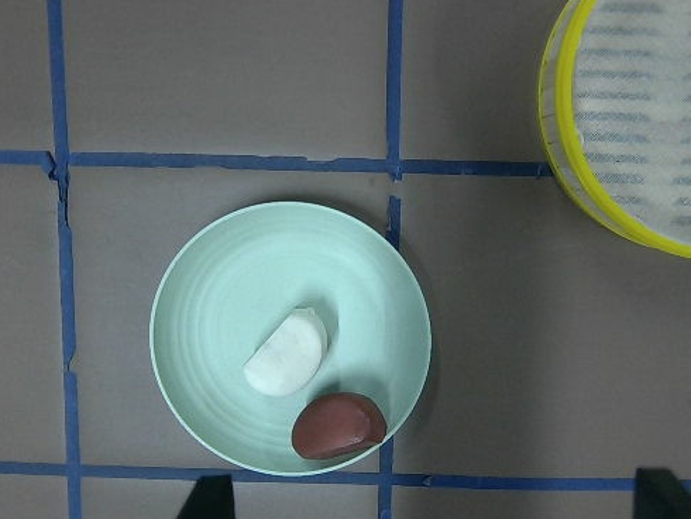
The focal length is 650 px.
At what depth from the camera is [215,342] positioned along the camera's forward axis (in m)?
0.493

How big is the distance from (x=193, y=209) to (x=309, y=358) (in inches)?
5.52

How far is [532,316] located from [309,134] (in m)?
0.211

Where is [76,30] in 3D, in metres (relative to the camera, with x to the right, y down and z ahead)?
(-0.190, -0.162, 0.472)

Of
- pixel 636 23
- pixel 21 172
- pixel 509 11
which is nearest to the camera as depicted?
pixel 636 23

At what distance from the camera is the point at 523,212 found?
0.470 meters

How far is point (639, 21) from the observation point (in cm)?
42.1

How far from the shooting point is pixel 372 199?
0.476 m

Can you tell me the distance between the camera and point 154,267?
1.615ft

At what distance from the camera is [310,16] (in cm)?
46.1

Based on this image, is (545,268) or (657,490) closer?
(657,490)

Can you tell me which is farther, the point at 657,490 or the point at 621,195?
the point at 621,195

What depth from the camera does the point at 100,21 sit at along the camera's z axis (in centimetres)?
47.0

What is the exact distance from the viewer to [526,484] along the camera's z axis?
499 mm

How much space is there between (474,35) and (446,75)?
0.033 meters

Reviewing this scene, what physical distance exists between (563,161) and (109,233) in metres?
0.327

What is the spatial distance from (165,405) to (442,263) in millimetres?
236

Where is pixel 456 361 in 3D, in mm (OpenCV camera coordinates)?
(83, 77, 489)

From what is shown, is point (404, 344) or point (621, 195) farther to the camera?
point (404, 344)

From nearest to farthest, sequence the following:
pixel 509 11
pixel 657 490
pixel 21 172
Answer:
pixel 657 490 < pixel 509 11 < pixel 21 172

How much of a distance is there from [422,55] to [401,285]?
0.537ft

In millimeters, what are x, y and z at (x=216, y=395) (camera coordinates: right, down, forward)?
(-96, 102, 497)

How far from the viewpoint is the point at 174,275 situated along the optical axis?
0.467 meters
